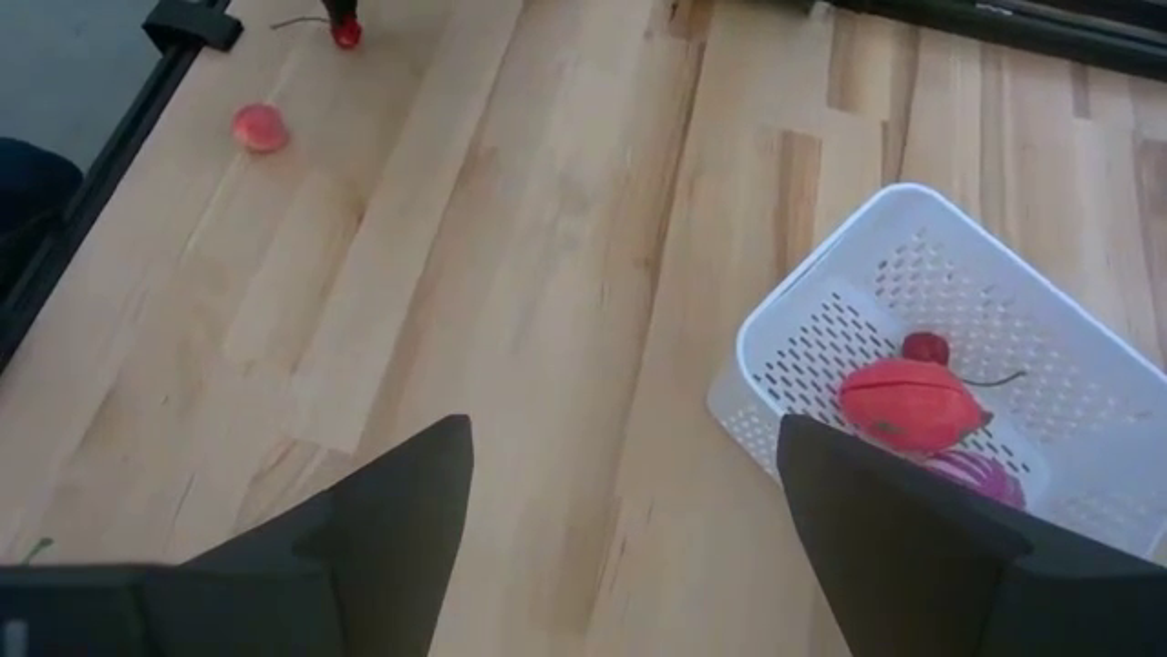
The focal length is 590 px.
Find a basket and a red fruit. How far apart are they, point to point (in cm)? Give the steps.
Basket: at (908, 272), depth ≈ 33.0 cm
Red fruit: at (905, 400), depth ≈ 29.6 cm
Difference in the image plane ≈ 7.1 cm
Depth difference = 33.0 − 29.6 = 3.4 cm
Total distance = √(difference in the image plane² + depth difference²) = √(7.1² + 3.4²) = 7.9 cm
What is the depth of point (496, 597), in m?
0.291
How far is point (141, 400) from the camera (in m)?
0.312
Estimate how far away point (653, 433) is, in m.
0.326
